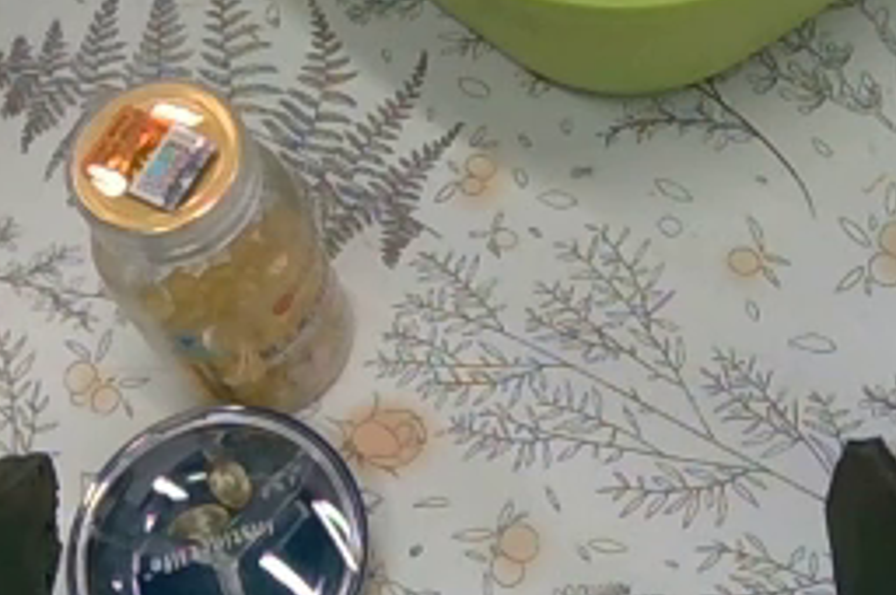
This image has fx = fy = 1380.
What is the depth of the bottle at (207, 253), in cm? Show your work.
True size ~ 4.8 cm
Edge pixels: (138, 323), (289, 172)
Size in the image = sqrt((289 - 138)**2 + (323 - 172)**2) = 214 px
Distance from the camera = focal length * true size / size in the image = 1380 * 4.8 / 214 = 31.0 cm
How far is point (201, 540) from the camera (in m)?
0.33
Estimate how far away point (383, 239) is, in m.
0.38
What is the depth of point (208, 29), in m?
0.42
